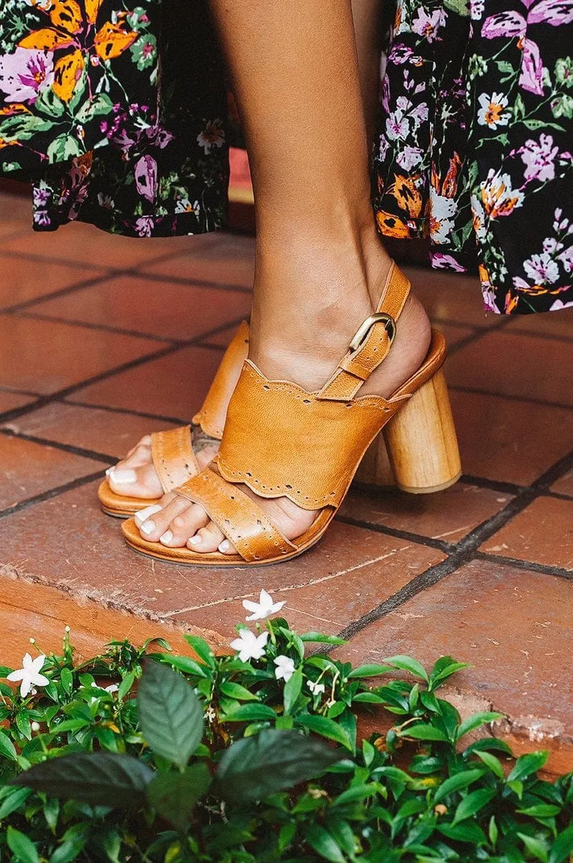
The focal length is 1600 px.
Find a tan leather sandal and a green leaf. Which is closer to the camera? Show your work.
Tan leather sandal: at (319, 445), depth ≈ 94.7 cm
Green leaf: at (92, 778), depth ≈ 71.7 cm
Compare the depths: 71.7 < 94.7
Answer: green leaf
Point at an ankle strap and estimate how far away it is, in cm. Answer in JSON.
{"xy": [370, 341], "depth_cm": 94.6}
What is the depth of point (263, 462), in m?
0.950
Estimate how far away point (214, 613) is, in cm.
89.5
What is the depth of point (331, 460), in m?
0.953
